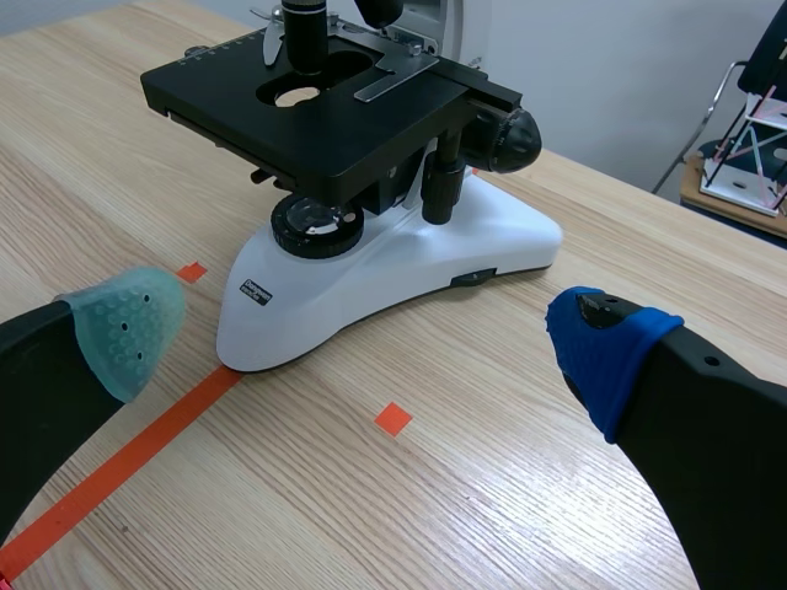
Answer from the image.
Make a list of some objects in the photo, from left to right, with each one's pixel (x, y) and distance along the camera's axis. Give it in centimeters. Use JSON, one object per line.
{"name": "orange tape strip", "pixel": [21, 552], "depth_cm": 26.4}
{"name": "orange tape strip", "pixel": [192, 273], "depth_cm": 40.7}
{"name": "white and black microscope", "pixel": [375, 133], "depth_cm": 23.0}
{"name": "orange tape square", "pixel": [392, 419], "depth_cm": 33.3}
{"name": "black chair", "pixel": [760, 73], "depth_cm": 97.3}

